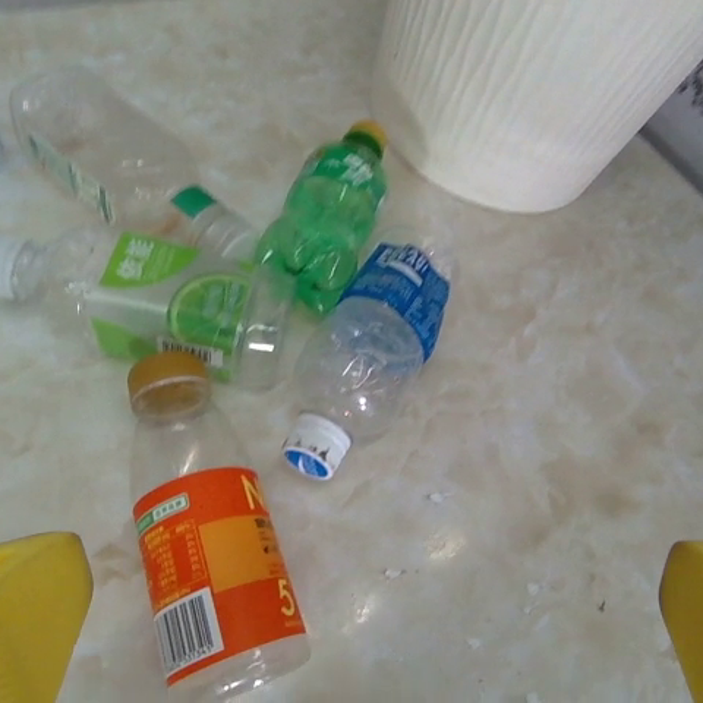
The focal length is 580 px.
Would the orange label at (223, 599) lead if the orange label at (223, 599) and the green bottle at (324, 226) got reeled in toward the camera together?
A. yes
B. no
A.
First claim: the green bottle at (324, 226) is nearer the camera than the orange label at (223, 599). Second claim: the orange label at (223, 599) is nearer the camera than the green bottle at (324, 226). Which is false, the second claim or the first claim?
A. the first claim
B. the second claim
A.
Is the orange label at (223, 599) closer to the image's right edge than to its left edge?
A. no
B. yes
A.
